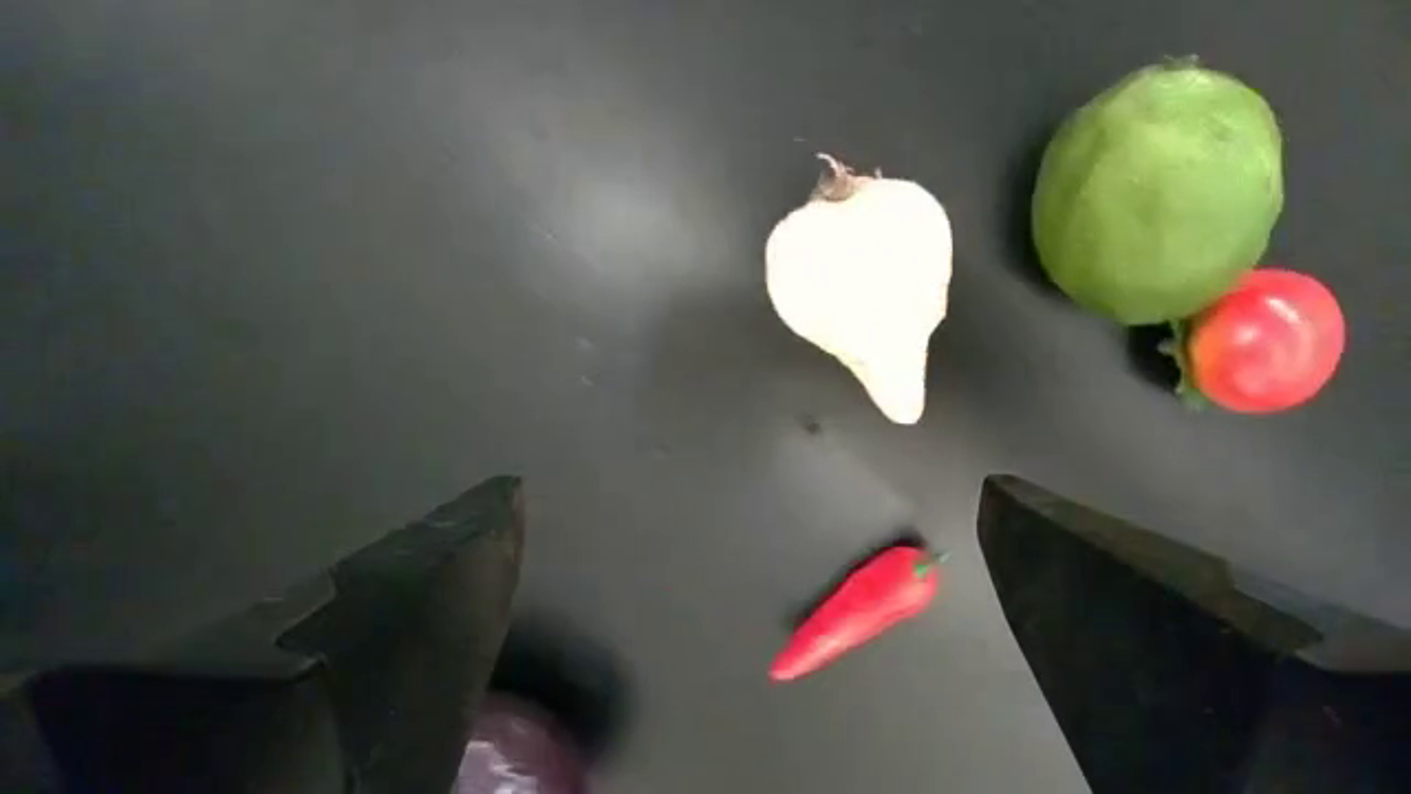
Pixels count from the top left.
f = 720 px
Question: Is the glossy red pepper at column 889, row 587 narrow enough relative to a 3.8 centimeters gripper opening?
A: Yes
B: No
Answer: A

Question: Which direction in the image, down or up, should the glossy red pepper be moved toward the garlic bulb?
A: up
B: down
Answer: A

